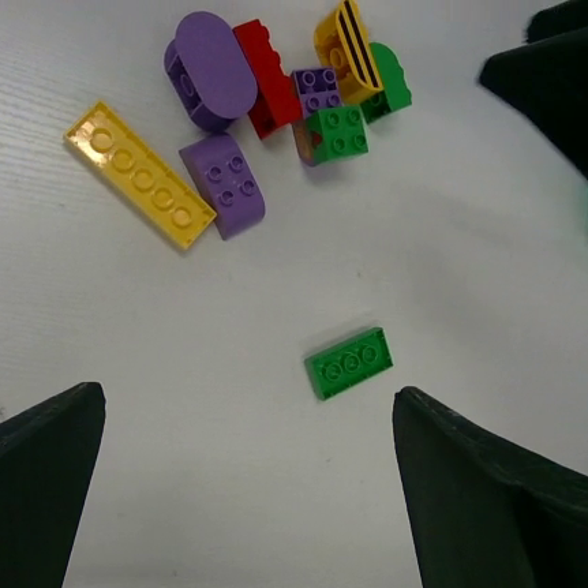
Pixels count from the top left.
> If this photo were flipped left-to-right, on which side would the yellow lego seen at [104, 139] appear, left or right?
right
> If I drag the red lego seen at [277, 105] straight away from the yellow lego seen at [104, 139], which way does it move in the image, right or left?
right
> A scan reads the image's pixels row by row starting from the top. Which does it reach first, the yellow lego seen at [104, 139] or the green brick seen at [341, 367]?
the yellow lego
